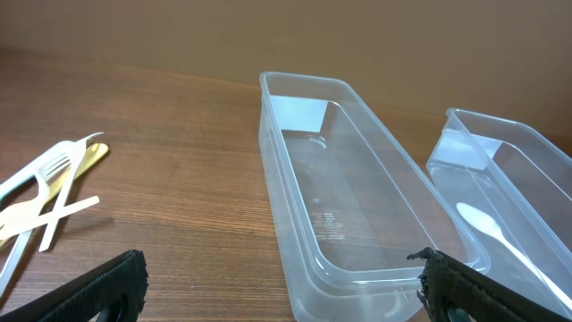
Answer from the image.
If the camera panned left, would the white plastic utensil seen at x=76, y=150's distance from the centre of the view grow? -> no
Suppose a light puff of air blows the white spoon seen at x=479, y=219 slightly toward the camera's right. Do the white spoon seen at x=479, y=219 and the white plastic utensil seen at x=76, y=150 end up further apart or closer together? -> further apart
